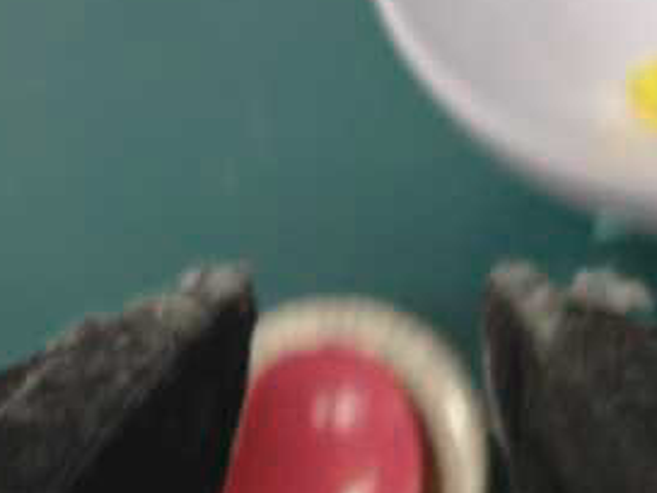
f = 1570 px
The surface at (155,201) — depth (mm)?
378 millimeters
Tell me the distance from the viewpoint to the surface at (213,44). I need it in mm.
408 millimeters
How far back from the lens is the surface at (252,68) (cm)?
40.0 centimeters
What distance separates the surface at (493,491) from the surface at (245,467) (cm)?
5.1 centimeters
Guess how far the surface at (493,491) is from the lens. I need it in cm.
31.6 centimeters
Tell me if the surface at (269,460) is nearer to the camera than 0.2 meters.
No
